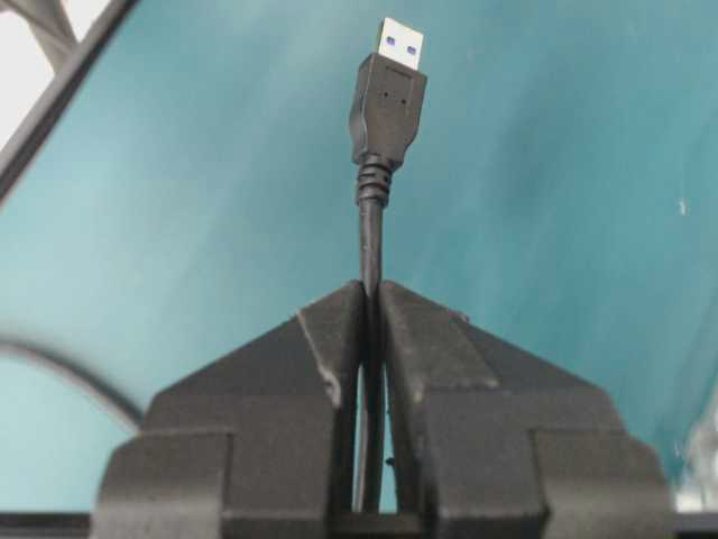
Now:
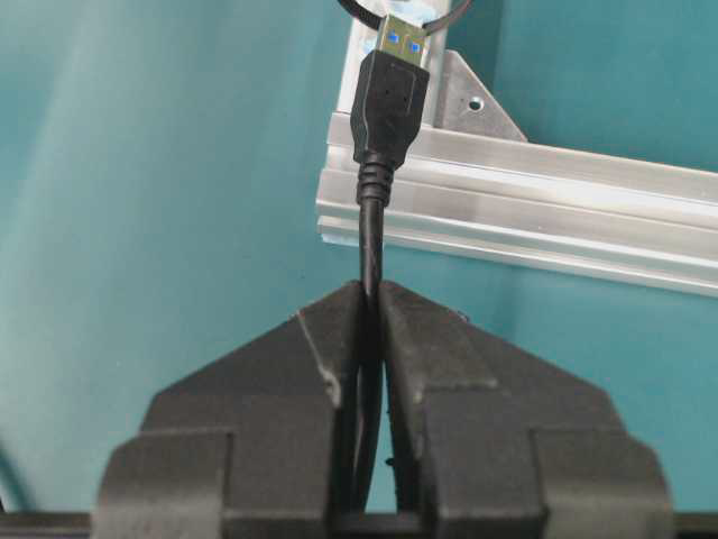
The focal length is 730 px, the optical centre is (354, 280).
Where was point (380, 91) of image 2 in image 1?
moved
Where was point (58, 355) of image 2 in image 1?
out of view
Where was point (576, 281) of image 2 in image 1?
out of view
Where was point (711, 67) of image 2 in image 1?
out of view
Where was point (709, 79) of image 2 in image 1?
out of view
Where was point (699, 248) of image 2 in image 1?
out of view
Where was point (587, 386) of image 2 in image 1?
on the gripper
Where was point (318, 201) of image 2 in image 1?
out of view
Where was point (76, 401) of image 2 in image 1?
out of view
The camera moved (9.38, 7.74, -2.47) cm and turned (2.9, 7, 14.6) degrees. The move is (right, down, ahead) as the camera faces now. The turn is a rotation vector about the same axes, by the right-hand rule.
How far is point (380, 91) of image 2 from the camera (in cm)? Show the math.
Same point in image 1: it moved, so can't triangulate
Depth by eye ≈ 14.7 cm
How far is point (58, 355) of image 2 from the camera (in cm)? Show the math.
Same point in image 1: out of view, so can't triangulate
Depth by eye ≈ 23.0 cm
